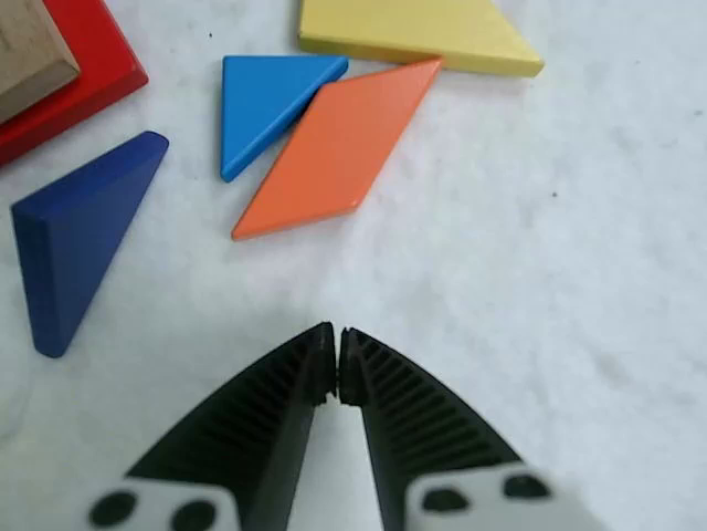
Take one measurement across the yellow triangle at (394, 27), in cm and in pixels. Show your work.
Physical span ≈ 6.3 cm
Edges: (298, 18), (526, 41)
Apparent span = √((526 − 298)² + (41 − 18)²) = 229 px
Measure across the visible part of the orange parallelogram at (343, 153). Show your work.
Physical span ≈ 2.5 cm
Edges: (298, 125), (378, 174)
Apparent span = √((378 − 298)² + (174 − 125)²) = 94 px
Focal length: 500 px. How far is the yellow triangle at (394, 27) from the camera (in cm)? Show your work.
Depth = focal length × physical span ÷ apparent span = 500 × 6.3 ÷ 229 = 13.8 cm
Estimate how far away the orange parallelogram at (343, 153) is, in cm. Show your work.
Depth = focal length × physical span ÷ apparent span = 500 × 2.5 ÷ 94 = 13.3 cm
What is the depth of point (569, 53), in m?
0.15
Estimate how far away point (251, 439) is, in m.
0.09
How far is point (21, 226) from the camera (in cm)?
10.7
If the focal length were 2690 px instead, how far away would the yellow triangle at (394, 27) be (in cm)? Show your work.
Depth = focal length × physical span ÷ apparent span = 2690 × 6.3 ÷ 229 = 74.0 cm
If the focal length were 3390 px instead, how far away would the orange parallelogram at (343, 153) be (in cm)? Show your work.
Depth = focal length × physical span ÷ apparent span = 3390 × 2.5 ÷ 94 = 90.2 cm
